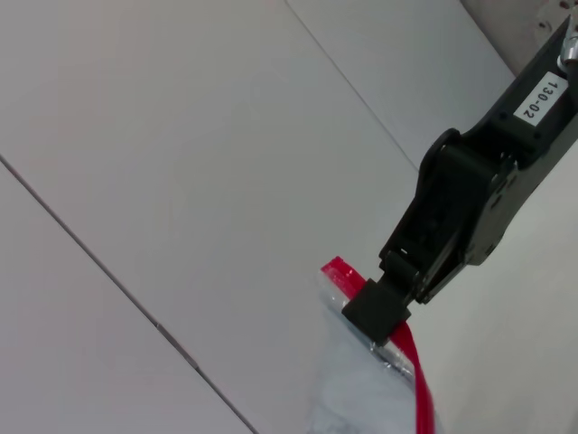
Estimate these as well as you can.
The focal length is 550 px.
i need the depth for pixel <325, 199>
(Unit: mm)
about 540 millimetres
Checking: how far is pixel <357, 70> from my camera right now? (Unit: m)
about 0.64 metres
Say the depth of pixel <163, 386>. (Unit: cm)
about 39 centimetres
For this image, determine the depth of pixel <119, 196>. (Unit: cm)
about 42 centimetres
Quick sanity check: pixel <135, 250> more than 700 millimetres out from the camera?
no
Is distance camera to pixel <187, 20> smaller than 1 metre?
yes
